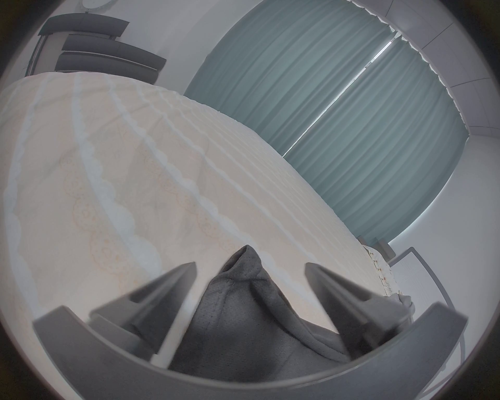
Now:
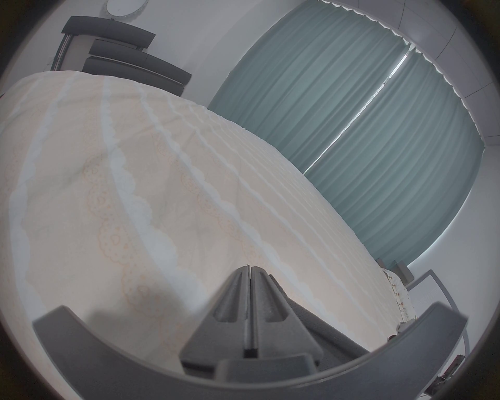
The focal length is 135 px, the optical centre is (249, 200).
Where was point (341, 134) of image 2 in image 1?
[320, 116]
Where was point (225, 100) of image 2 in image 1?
[202, 83]
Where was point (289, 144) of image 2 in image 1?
[268, 126]
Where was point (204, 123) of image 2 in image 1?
[173, 108]
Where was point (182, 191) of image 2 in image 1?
[144, 172]
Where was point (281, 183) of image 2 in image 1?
[253, 163]
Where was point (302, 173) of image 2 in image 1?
[282, 154]
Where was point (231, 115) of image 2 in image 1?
[208, 98]
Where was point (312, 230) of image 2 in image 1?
[281, 206]
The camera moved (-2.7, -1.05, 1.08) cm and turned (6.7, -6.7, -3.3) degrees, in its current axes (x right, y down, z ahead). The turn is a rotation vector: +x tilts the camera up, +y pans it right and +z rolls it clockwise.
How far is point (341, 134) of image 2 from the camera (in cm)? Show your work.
Same point in image 1: (320, 116)
Lens distortion: too large to triangulate
Depth ≈ 109.5 cm
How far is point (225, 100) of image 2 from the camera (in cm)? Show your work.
Same point in image 1: (202, 83)
Lens distortion: too large to triangulate
Depth ≈ 160.6 cm
